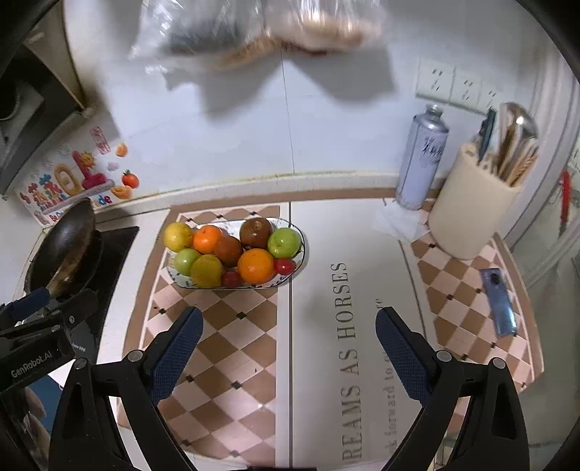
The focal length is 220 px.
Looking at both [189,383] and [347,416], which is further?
[189,383]

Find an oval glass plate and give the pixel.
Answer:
(301, 253)

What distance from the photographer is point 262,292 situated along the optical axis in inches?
15.25

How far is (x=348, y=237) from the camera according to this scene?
1.451ft

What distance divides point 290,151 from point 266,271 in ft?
0.893

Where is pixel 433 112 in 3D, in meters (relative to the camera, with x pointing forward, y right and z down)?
(0.300, 0.272, -0.251)

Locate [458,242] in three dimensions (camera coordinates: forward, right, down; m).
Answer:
(0.354, 0.340, -0.006)

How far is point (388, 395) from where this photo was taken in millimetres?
257

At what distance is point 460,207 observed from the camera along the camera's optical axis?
317 mm

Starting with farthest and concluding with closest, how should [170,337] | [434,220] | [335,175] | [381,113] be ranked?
[335,175]
[434,220]
[381,113]
[170,337]

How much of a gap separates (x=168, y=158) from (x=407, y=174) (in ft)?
1.807

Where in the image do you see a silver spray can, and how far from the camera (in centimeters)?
(422, 159), 36.6 centimeters

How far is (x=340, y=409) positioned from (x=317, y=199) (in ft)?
1.428

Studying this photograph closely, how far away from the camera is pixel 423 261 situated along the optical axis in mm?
387

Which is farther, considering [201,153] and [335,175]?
[335,175]

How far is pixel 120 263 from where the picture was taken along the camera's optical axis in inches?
17.83

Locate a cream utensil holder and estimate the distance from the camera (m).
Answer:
(471, 210), 0.297 m

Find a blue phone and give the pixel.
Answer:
(500, 302)

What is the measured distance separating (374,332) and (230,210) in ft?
1.345

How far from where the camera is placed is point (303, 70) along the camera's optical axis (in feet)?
1.023

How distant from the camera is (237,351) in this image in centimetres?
32.5
